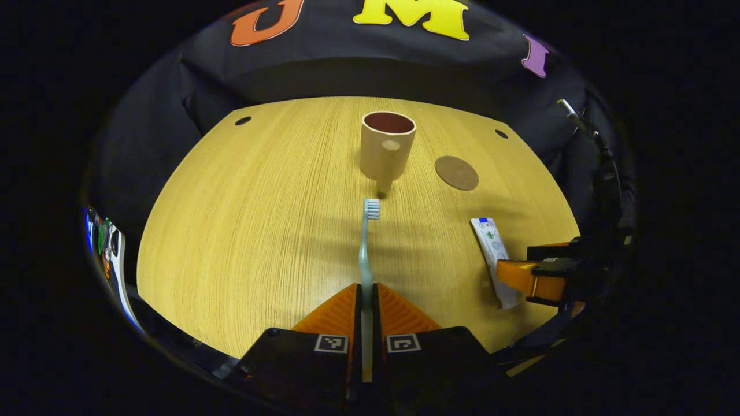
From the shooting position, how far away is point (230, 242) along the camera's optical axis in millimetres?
207

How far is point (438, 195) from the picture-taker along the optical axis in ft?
0.89

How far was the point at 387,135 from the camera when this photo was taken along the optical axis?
20.2cm

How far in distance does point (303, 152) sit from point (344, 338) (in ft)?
1.11

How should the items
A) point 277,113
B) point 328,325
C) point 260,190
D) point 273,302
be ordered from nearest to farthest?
point 328,325, point 273,302, point 260,190, point 277,113

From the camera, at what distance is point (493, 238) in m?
0.21

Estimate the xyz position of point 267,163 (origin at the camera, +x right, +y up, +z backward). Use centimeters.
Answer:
(-18.9, 10.3, -29.7)

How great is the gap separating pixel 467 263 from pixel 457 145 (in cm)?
30.0

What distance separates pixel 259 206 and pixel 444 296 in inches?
11.44

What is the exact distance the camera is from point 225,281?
175 millimetres

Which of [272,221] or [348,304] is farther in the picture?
[272,221]

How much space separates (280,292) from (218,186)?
24.9cm

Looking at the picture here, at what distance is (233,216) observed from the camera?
0.23 metres

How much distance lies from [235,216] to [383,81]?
57.4cm

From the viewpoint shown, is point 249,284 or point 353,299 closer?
point 353,299

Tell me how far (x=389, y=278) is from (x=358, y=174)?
0.18 metres

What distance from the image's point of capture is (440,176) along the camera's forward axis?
11.59 inches

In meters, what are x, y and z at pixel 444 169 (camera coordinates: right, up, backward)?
(0.137, 0.086, -0.305)

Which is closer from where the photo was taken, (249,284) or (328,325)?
(328,325)

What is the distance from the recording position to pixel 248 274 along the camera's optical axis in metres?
0.19

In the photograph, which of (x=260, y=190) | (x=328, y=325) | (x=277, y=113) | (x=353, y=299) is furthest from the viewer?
(x=277, y=113)

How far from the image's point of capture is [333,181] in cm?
28.2

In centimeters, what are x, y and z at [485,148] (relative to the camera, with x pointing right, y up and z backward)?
(29.7, 18.2, -37.7)
